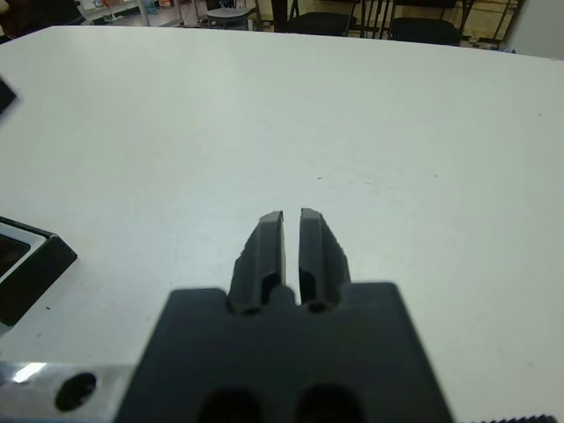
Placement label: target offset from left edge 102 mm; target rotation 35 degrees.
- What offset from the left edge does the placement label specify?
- 102 mm
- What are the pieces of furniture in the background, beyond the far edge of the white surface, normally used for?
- Sitting on
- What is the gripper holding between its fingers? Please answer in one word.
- Nothing
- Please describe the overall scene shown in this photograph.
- A dark two-fingered gripper extends over a large, mostly empty white surface. A dark object with a lighter inner border is partly visible at the left edge, and a metallic piece with a dark round hole is at the lower left. Several dark chairs can be seen in the background beyond the surface.
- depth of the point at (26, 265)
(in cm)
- approx. 13.1 centimeters
